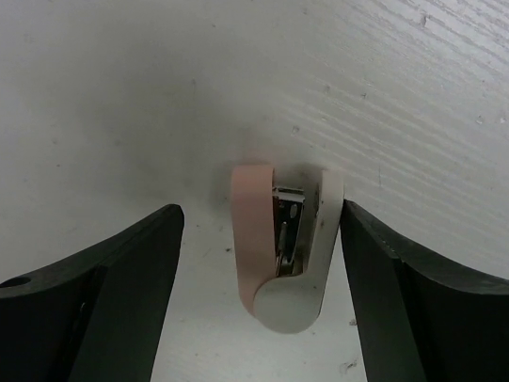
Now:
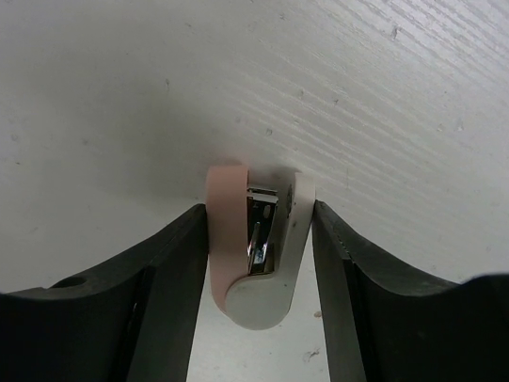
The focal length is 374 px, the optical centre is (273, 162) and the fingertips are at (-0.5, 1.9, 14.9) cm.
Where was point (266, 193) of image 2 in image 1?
[293, 192]
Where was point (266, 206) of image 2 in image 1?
[293, 205]
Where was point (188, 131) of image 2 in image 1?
[213, 131]
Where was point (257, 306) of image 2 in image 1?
[285, 308]
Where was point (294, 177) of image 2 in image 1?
[321, 175]
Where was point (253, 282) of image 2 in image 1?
[281, 284]
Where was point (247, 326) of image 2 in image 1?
[277, 330]
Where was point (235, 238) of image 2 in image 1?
[261, 239]
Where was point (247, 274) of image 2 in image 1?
[275, 276]
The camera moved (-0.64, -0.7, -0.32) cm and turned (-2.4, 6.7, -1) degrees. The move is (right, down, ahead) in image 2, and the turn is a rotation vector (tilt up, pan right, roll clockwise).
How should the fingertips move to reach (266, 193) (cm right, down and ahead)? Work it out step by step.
Same point in image 1: (293, 192)
Lens distortion: small
Corrected for the turn = (293, 192) rotated by (2.4, -6.7, 1) degrees = (249, 176)
Shift in x = 249 - 266 = -17 px
Pixels from centre = 249 - 273 = -24 px
Depth = (focal length × move right - pixels from centre × move ahead) / shift = (374 × (-0.64) - (-24) × (-0.32)) / (-17) = (-239.36 - 7.68) / (-17) = -247.04 / (-17) = 14.5 cm
Right of the camera = (x - centre x) × depth / focal length = (266 - 273) × 14.5 / 374 = -0.3 cm
Down from the camera = (y - centre y) × depth / focal length = (193 - 162) × 14.5 / 374 = 1.2 cm
From the fingertips = (right, down, depth) - fingertips = (-0.3, 1.2, 14.5) - (-0.5, 1.9, 14.9) = (0.2, -0.7, -0.4) cm
Is that point where the fingertips would close? yes
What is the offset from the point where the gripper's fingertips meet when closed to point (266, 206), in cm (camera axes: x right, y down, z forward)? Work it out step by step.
Same point in image 1: (293, 205)
Lens distortion: small
Corrected for the turn = (293, 205) rotated by (2.4, -6.7, 1) degrees = (249, 189)
Shift in x = 249 - 266 = -17 px
Pixels from centre = 249 - 273 = -24 px
Depth = (focal length × move right - pixels from centre × move ahead) / shift = (374 × (-0.64) - (-24) × (-0.32)) / (-17) = (-239.36 - 7.68) / (-17) = -247.04 / (-17) = 14.5 cm
Right of the camera = (x - centre x) × depth / focal length = (266 - 273) × 14.5 / 374 = -0.3 cm
Down from the camera = (y - centre y) × depth / focal length = (206 - 162) × 14.5 / 374 = 1.7 cm
From the fingertips = (right, down, depth) - fingertips = (-0.3, 1.7, 14.5) - (-0.5, 1.9, 14.9) = (0.2, -0.2, -0.4) cm
Is that point where the fingertips would close? yes
